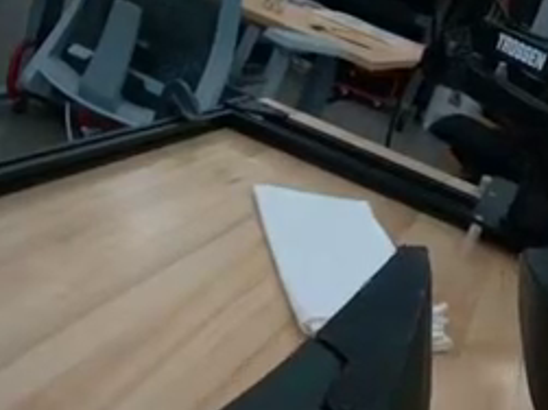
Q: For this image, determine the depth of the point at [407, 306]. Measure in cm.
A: Roughly 8.3cm from the viewpoint.
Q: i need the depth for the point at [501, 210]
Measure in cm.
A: About 76.3cm.
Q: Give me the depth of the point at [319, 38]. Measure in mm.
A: Maybe 2008mm.
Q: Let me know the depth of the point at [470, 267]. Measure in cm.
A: Roughly 66.8cm from the viewpoint.
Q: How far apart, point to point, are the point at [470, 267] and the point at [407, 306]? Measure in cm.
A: About 61.2cm, straight-line.
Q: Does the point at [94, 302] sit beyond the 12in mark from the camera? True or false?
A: true
